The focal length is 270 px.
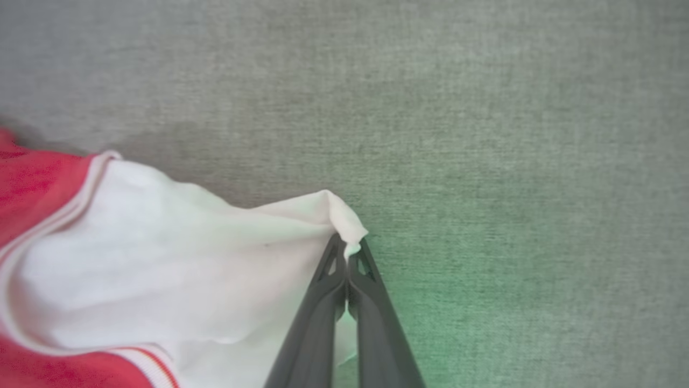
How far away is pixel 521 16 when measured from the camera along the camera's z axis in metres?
0.089

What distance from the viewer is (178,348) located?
9.7cm

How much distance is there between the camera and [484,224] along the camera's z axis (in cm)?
9.4

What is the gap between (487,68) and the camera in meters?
0.090

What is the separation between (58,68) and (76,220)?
2.52 inches

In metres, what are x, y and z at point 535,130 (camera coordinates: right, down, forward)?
(0.066, -0.022, 0.091)

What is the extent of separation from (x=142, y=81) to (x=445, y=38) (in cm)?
11.3

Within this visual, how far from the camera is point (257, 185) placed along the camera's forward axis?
0.324 ft

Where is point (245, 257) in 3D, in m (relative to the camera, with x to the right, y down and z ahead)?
(-0.034, 0.023, 0.094)

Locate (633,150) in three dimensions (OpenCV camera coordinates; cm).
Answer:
(10.2, -1.5, 8.9)

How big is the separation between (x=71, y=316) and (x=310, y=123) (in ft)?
0.393

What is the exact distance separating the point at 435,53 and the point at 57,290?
16.5 cm

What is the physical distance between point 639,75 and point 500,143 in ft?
0.179

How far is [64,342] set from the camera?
10.0 centimetres

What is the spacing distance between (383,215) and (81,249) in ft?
0.368

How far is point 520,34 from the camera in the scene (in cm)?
8.9

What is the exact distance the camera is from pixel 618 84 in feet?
0.289

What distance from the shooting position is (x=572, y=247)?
0.093m
